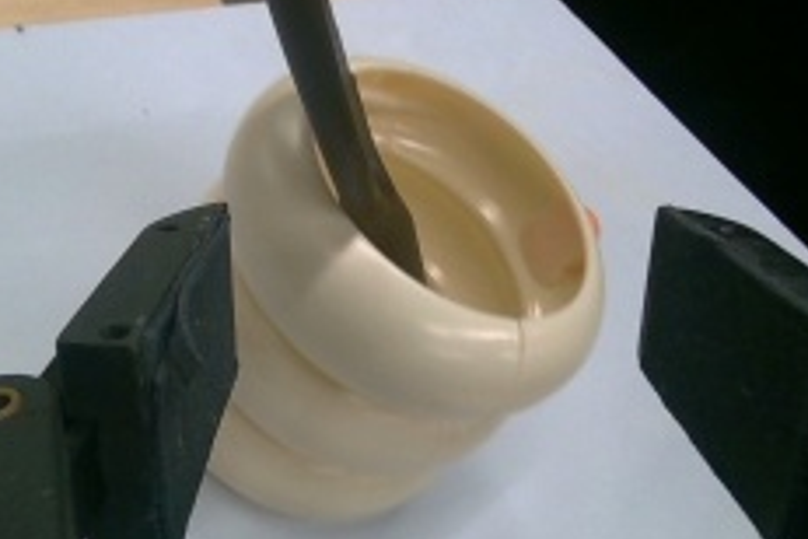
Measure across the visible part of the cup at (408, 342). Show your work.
Real span ≈ 12.2 cm
Endpoints: (399, 502), (424, 72)
Span in pixels = √((424 − 399)² + (502 − 72)²) = 431 px
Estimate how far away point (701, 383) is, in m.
0.092
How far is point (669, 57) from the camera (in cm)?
114.3
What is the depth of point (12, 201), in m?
0.241
